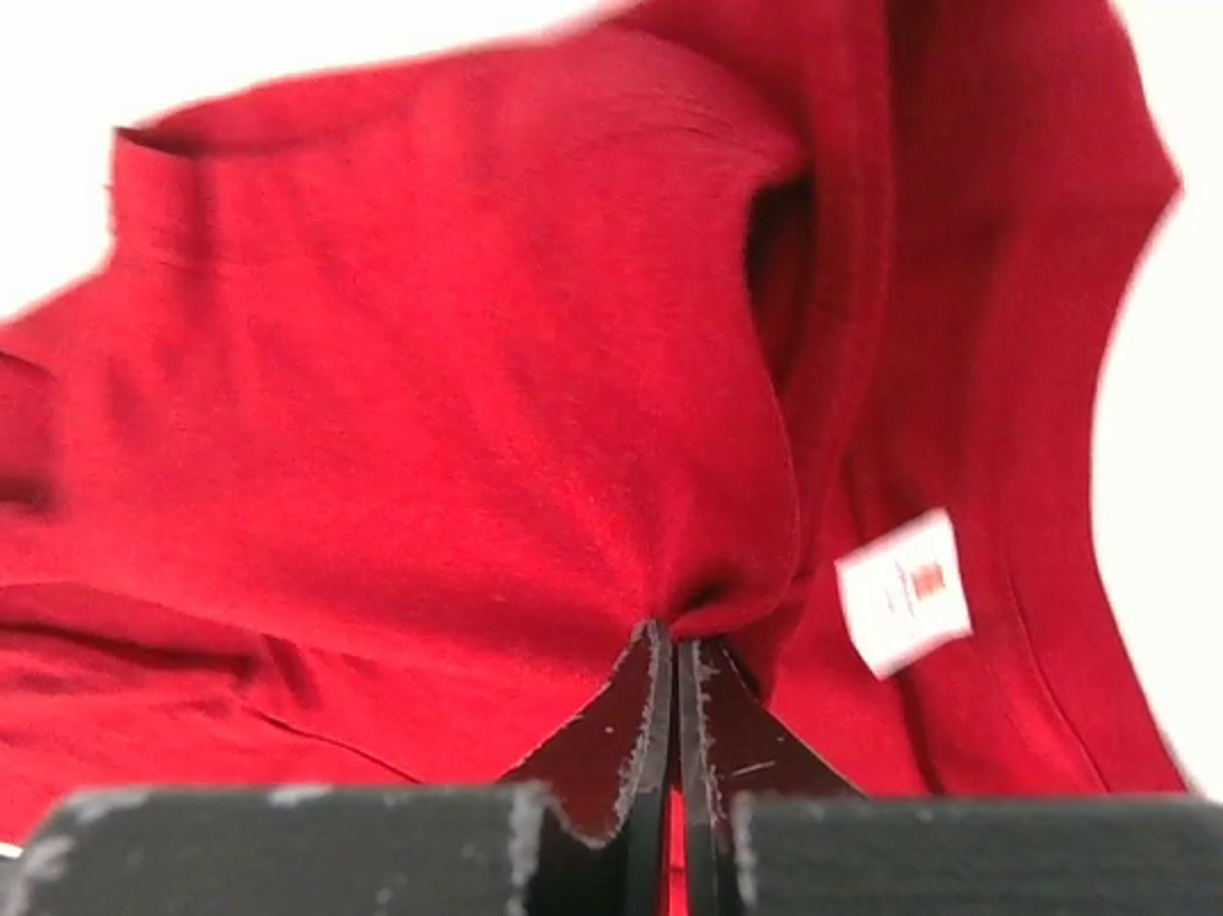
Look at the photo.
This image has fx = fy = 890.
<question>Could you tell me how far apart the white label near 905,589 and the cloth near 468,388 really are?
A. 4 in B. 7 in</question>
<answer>A</answer>
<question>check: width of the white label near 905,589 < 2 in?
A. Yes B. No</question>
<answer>A</answer>
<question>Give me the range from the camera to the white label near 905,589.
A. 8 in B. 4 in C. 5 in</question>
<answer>A</answer>
